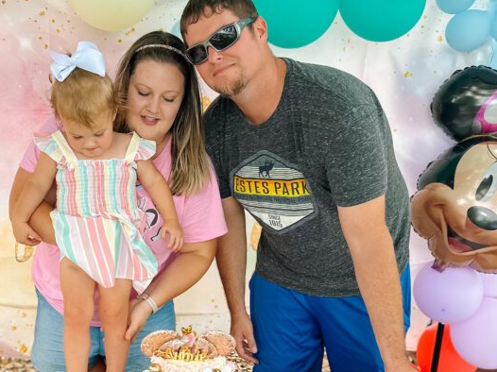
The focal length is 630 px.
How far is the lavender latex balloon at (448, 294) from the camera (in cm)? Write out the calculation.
Edges: (412, 294), (483, 294)
Actual size ≈ 28.0 cm
Size in the image = 483 − 412 = 71 px
Depth = focal length × actual size / size in the image = 630 × 28.0 / 71 = 248.5 cm
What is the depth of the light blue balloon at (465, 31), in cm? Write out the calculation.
Edges: (445, 31), (490, 31)
Actual size ≈ 19.7 cm
Size in the image = 490 − 445 = 45 px
Depth = focal length × actual size / size in the image = 630 × 19.7 / 45 = 275.8 cm
